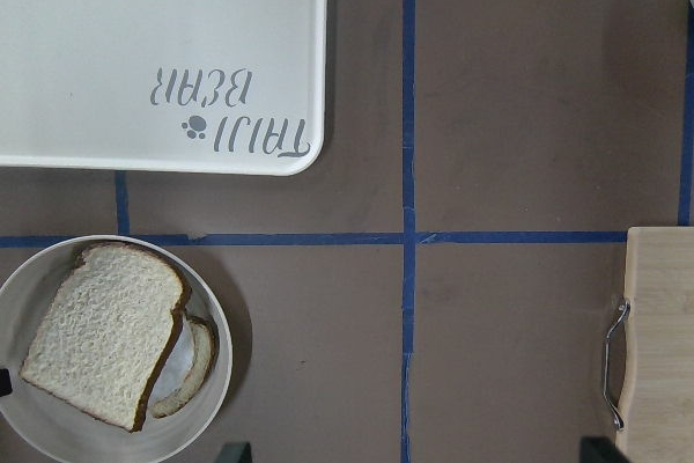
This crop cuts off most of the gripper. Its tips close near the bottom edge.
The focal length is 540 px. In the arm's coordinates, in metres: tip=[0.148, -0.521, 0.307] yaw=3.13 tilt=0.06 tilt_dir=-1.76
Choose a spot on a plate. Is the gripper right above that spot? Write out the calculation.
Plate: pixel (63, 432)
Spot straight below the gripper: (384, 305)
Gap right in the image ≈ -0.282 m
Gap up in the image ≈ -0.105 m
Image right, in the arm's axes = (cos(yaw), sin(yaw)) = (cos(3.13), sin(3.13)) = (-1.000, 0.012)
Image up, in the arm's axes = (-sin(yaw), cos(yaw)) = (-0.012, -1.000)
Move = gap right × image right + gap up × image up = -0.282 × (-1.000, 0.012) + (-0.105) × (-0.012, -1.000) = (0.283, 0.102) m
Goal = tip + move = (0.148, -0.521) + (0.283, 0.102) = (0.431, -0.419) m
Length of the move = √(0.283² + 0.102²) = 0.301 m
Lined up (within 0.02 m)? 0.301 ≥ 0.02, so no
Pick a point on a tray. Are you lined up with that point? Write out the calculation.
Tray: pixel (163, 75)
Spot straight below the gripper: (384, 305)
Gap right in the image ≈ -0.178 m
Gap up in the image ≈ 0.196 m
Image right, in the arm's axes = (cos(yaw), sin(yaw)) = (cos(3.13), sin(3.13)) = (-1.000, 0.012)
Image up, in the arm's axes = (-sin(yaw), cos(yaw)) = (-0.012, -1.000)
Move = gap right × image right + gap up × image up = -0.178 × (-1.000, 0.012) + 0.196 × (-0.012, -1.000) = (0.176, -0.198) m
Goal = tip + move = (0.148, -0.521) + (0.176, -0.198) = (0.324, -0.719) m
Length of the move = √(0.176² + (-0.198)²) = 0.265 m
Lined up (within 0.02 m)? 0.265 ≥ 0.02, so no
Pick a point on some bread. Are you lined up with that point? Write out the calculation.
Bread: pixel (111, 324)
Spot straight below the gripper: (384, 305)
Gap right in the image ≈ -0.227 m
Gap up in the image ≈ -0.009 m
Image right, in the arm's axes = (cos(yaw), sin(yaw)) = (cos(3.13), sin(3.13)) = (-1.000, 0.012)
Image up, in the arm's axes = (-sin(yaw), cos(yaw)) = (-0.012, -1.000)
Move = gap right × image right + gap up × image up = -0.227 × (-1.000, 0.012) + (-0.009) × (-0.012, -1.000) = (0.227, 0.006) m
Goal = tip + move = (0.148, -0.521) + (0.227, 0.006) = (0.375, -0.515) m
Length of the move = √(0.227² + 0.006²) = 0.227 m
Lined up (within 0.02 m)? 0.227 ≥ 0.02, so no
